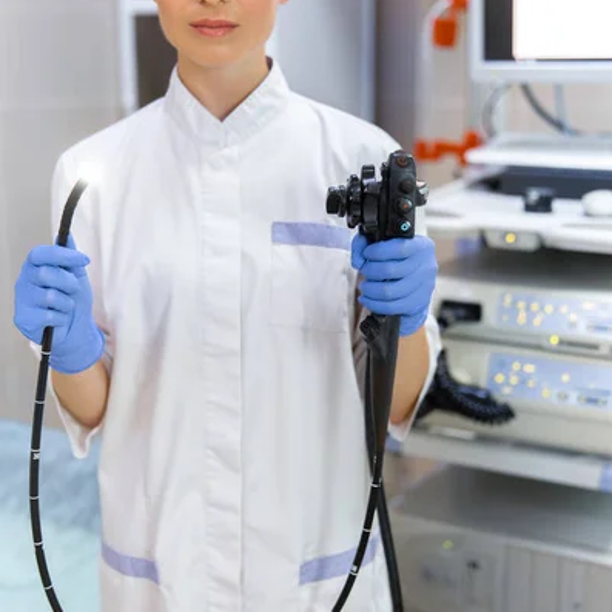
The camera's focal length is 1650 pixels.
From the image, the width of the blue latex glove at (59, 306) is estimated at 9 centimetres.
